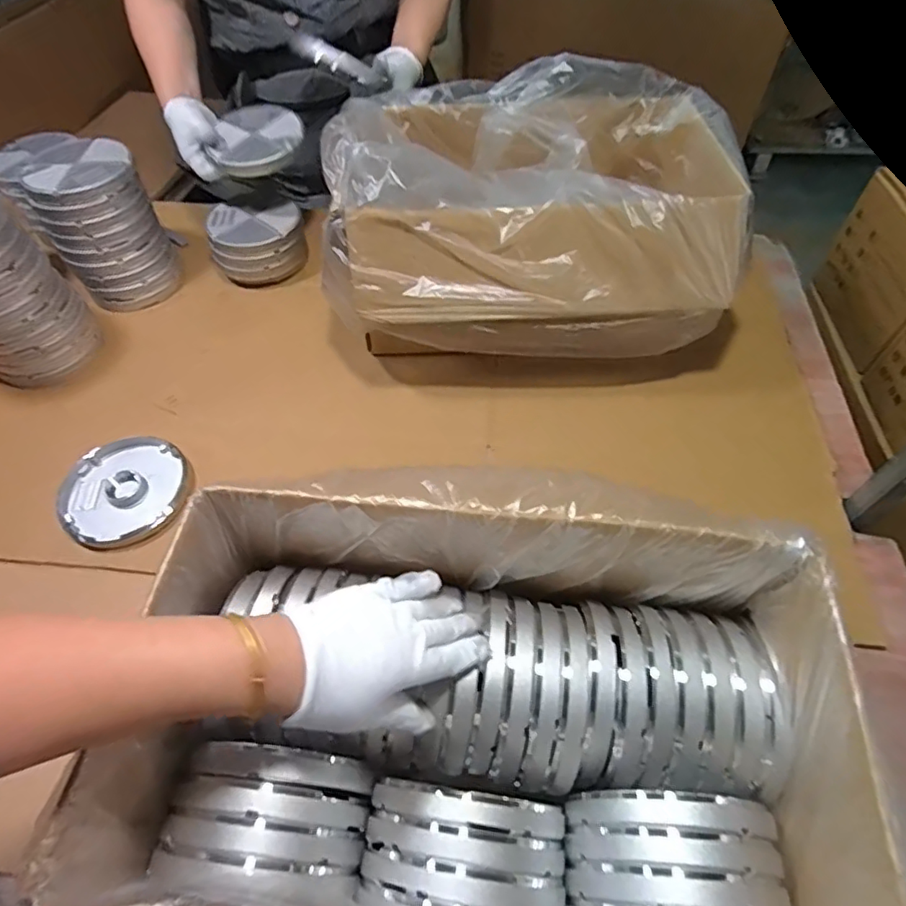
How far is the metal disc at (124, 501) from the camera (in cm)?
63.9
